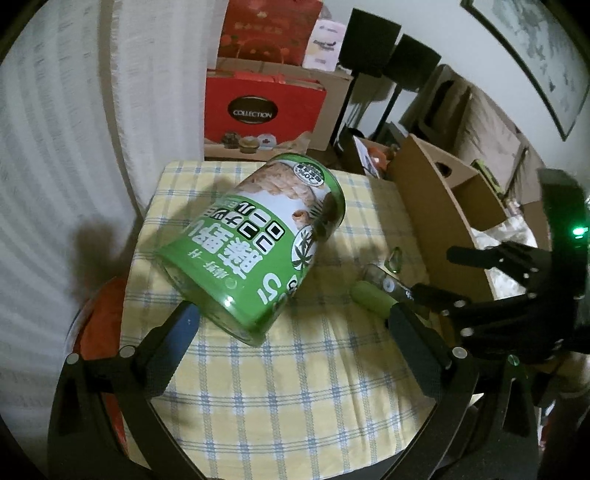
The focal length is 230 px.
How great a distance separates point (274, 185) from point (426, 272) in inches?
9.72

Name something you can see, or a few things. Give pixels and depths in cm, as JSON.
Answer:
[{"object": "checked bench", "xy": [302, 377], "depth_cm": 17.6}]

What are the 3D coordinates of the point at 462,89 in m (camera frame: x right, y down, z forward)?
(0.747, -0.658, 0.628)

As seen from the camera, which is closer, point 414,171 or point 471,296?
point 471,296

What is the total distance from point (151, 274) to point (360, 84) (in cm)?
105.6

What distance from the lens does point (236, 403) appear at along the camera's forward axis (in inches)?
5.95

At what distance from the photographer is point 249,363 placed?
17.5 centimetres

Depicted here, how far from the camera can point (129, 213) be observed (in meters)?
0.30

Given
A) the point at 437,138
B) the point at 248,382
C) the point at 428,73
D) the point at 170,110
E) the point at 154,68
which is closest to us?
the point at 248,382

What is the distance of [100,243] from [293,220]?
31.2cm

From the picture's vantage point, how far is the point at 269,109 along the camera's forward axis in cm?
47.1

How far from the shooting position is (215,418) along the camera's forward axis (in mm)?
139

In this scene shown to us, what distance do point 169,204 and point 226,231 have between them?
0.542 feet

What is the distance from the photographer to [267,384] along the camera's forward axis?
16.6 cm

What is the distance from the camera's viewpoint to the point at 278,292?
0.464 feet

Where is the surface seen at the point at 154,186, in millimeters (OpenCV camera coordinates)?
(-186, -69, 260)

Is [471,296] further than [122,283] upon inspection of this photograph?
No

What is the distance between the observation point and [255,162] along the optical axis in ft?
1.05
